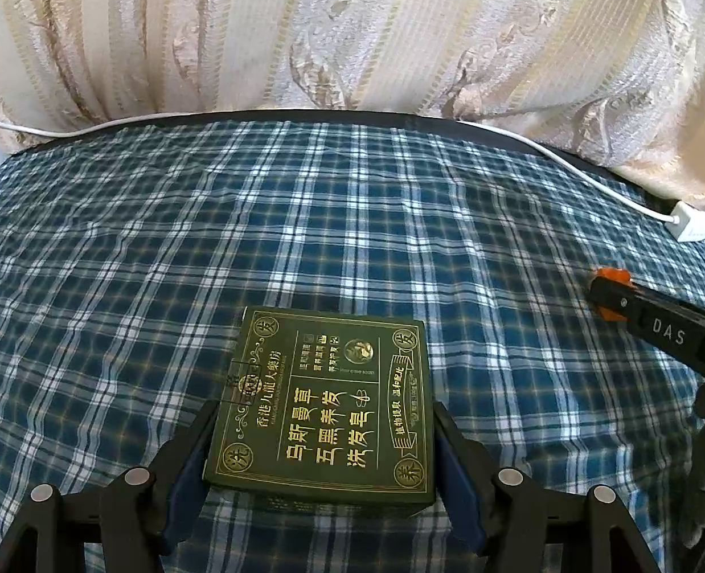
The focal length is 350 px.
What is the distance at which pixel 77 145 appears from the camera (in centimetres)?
30.0

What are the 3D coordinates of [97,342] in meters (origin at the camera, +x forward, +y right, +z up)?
(0.148, -0.134, -0.027)

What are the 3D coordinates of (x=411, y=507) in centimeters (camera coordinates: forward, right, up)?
(8.3, 1.8, -6.1)

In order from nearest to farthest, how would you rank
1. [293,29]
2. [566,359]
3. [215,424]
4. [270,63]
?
[215,424]
[566,359]
[293,29]
[270,63]

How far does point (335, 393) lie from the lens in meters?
0.102

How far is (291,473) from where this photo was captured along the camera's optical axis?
0.083m

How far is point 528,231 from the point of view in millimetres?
242

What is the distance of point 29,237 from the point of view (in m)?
0.197

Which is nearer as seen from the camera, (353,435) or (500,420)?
(353,435)

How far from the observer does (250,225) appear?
8.46 inches

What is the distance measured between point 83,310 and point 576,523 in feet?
0.783

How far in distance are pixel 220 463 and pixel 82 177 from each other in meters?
0.322

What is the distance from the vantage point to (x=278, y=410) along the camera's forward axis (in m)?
0.096

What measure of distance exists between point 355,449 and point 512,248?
18.8 cm

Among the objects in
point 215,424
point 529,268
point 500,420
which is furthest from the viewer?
point 529,268

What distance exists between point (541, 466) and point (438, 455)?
0.076 metres

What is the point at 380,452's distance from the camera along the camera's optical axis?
0.090 meters

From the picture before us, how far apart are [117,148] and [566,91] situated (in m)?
0.477

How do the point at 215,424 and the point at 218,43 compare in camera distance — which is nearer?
the point at 215,424

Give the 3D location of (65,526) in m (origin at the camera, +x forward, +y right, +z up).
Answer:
(0.044, -0.064, -0.053)

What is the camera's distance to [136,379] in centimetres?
13.8

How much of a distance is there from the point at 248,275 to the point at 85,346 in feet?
0.330
